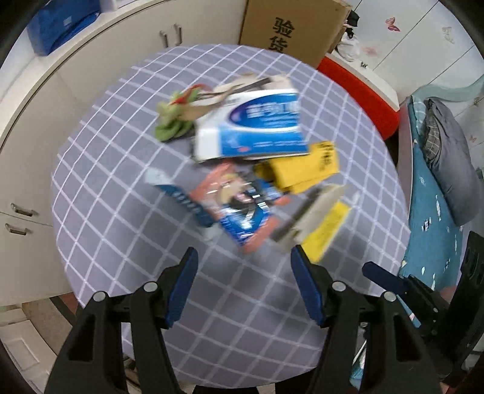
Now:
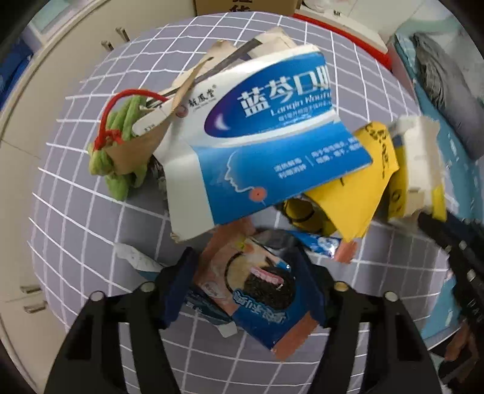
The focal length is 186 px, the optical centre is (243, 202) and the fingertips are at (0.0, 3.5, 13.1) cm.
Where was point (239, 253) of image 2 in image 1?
[227, 182]
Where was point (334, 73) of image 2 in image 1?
[318, 110]
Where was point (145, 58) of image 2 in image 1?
[198, 64]
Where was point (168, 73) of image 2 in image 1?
[212, 80]
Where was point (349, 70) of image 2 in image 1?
[332, 111]
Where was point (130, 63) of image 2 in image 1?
[187, 64]
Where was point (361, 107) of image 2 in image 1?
[329, 135]
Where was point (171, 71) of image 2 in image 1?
[215, 80]
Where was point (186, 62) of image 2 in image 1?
[225, 77]
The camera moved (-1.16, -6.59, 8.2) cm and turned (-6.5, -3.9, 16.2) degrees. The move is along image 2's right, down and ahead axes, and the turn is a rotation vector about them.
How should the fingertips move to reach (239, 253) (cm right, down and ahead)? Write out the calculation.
In image 1: (227, 182)
Lens distortion: small
Without the rotation = (227, 182) rotated by (6.5, 3.9, -16.2) degrees = (231, 164)
Parallax in y = 164 − 253 = -89 px
Pixels from centre = 164 − 202 = -38 px
Depth = (focal length × move down − pixels from centre × move ahead) ÷ parallax = (186 × (-6.59) − (-38) × 8.2) ÷ (-89) = (-1225.74 − (-311.6)) ÷ (-89) = -914.14 ÷ (-89) = 10.3 cm
Right of the camera = (x − centre x) × depth ÷ focal length = (239 − 243) × 10.3 ÷ 186 = -0.2 cm
Down from the camera = (y − centre y) × depth ÷ focal length = (253 − 202) × 10.3 ÷ 186 = 2.8 cm
From the fingertips = (right, down, depth) − fingertips = (-0.2, 2.8, 10.3) − (0.0, 3.5, 13.1) = (-0.2, -0.7, -2.8) cm
Would closing now pinch that exact spot? maybe
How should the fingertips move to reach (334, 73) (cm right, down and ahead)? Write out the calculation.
In image 1: (318, 110)
Lens distortion: too large to triangulate
Depth by eye ≈ 14.9 cm
Right of the camera ≈ 10.0 cm
Down from the camera ≈ -14.1 cm
From the fingertips = (right, down, depth) − fingertips = (10.0, -14.1, 14.9) − (0.0, 3.5, 13.1) = (10.0, -17.6, 1.8) cm
Would closing now pinch that exact spot? no
